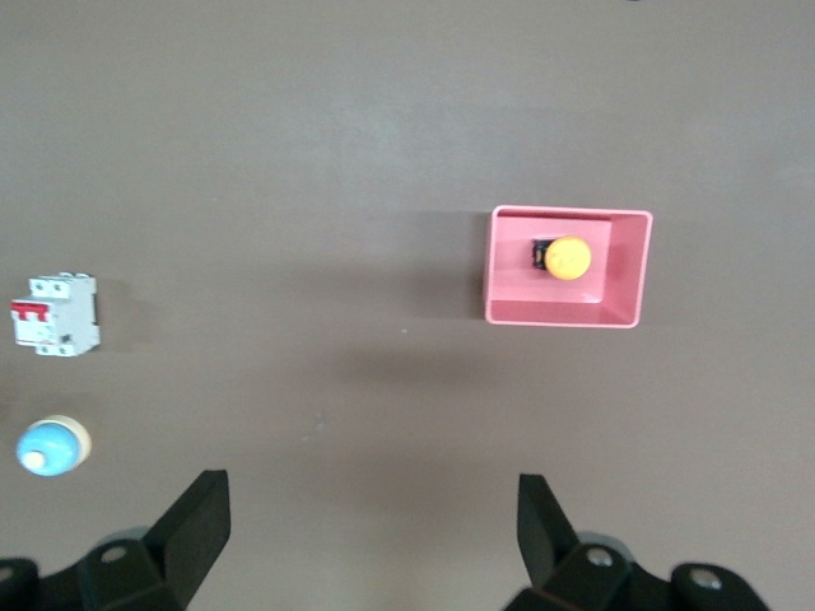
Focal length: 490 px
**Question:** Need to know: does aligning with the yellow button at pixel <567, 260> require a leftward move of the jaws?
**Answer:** no

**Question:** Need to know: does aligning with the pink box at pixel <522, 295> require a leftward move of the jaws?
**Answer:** no

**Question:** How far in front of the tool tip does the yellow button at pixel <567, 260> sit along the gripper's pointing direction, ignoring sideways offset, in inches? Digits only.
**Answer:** 10.9

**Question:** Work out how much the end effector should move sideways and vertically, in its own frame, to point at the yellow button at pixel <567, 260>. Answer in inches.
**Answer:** right by 5.9, up by 2.7

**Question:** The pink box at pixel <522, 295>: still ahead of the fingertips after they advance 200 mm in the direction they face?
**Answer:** yes

